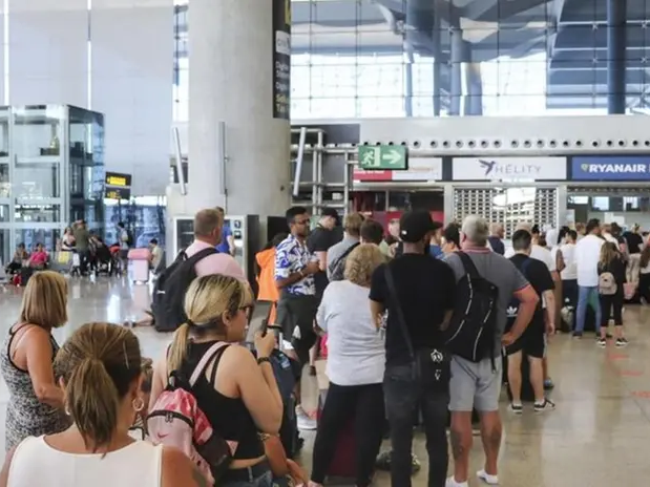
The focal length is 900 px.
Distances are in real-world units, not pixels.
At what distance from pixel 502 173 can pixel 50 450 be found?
22558 mm

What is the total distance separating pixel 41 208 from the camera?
31.6 m

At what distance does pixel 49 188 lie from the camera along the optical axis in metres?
31.8

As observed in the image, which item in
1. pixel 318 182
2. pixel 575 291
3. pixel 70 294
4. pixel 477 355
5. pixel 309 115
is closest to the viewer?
pixel 477 355

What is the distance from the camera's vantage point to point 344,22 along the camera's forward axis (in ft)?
94.5

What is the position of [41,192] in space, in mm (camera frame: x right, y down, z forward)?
(-9993, -1795, 31681)

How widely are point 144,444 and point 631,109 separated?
26.2 meters

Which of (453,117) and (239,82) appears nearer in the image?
(239,82)

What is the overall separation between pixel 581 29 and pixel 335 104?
25.4ft

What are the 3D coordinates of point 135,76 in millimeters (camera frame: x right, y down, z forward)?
(-8318, -7371, 39611)

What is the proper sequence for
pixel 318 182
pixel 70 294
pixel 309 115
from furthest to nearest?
pixel 309 115 → pixel 70 294 → pixel 318 182

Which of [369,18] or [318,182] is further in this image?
[369,18]

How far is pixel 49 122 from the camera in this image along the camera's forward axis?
103ft

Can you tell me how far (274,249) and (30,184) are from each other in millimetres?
25130

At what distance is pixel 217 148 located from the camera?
41.8 feet

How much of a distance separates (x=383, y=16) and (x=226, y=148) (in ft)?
55.7

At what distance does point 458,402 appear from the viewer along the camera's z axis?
5504 mm

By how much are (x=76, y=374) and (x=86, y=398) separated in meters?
0.07

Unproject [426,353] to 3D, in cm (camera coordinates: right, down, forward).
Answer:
(57, 61, 504)

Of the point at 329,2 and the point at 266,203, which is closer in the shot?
the point at 266,203

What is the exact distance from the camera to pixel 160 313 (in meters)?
5.49

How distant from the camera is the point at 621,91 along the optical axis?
26.4 metres

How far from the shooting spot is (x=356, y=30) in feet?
93.9
